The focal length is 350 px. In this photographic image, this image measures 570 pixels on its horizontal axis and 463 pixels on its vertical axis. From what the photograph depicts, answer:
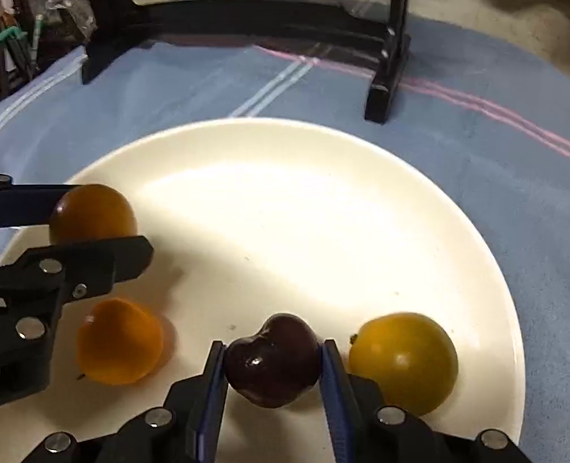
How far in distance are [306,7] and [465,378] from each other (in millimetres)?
307

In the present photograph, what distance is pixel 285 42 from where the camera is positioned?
1.088ft

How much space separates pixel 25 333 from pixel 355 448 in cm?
7.7

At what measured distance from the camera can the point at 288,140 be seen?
0.189 metres

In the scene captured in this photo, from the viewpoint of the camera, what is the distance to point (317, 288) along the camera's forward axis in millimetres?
157

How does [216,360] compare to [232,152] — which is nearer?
[216,360]

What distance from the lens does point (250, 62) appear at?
30.9 centimetres

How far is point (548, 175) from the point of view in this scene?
0.192 metres

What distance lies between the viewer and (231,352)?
0.108 m

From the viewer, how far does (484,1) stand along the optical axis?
1.977 feet

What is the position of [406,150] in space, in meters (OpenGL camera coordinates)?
(0.082, 0.056, -0.224)

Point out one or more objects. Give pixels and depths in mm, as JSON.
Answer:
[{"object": "yellow fruit", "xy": [402, 369], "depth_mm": 102}, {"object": "dark plum", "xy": [271, 361], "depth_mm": 101}]

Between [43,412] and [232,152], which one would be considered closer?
[43,412]

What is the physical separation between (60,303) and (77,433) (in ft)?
0.285

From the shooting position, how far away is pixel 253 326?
148 mm

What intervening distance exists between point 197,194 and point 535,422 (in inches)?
8.31

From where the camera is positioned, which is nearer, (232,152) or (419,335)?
(419,335)

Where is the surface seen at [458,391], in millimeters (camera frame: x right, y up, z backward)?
(70, -62, -115)
